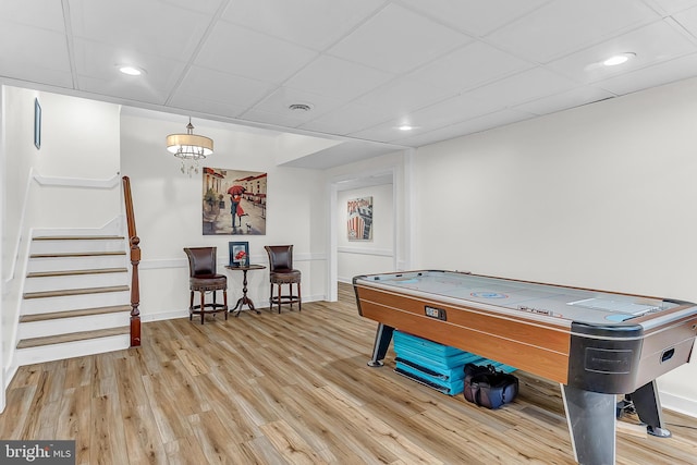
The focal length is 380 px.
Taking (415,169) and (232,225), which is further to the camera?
(232,225)

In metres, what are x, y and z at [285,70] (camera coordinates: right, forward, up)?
(-0.42, 2.52, 1.08)

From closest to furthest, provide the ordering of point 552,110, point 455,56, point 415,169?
point 455,56 → point 552,110 → point 415,169

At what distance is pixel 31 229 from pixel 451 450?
5.13 m

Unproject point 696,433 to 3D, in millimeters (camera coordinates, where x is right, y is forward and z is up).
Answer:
(2227, 2418, -1290)

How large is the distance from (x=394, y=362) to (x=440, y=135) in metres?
2.50

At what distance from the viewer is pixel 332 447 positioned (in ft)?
7.42

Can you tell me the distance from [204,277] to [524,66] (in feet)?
14.8

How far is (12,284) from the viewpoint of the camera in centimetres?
350

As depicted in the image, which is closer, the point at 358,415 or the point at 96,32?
the point at 96,32

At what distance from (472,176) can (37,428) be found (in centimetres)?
425

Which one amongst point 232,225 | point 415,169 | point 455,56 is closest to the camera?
point 455,56

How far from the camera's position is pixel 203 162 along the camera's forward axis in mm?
5695

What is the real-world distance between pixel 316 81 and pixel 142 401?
271cm

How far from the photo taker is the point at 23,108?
3814 mm

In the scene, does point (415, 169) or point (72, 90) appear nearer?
point (72, 90)

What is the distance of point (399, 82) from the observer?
2.73 meters

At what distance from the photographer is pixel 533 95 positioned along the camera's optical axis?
298cm

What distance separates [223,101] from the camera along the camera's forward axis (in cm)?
314

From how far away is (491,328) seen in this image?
7.66 feet

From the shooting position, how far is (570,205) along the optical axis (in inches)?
131

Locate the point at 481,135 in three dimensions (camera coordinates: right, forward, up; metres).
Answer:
(1.44, 4.09, 1.05)

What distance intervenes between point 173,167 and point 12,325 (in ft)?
9.04
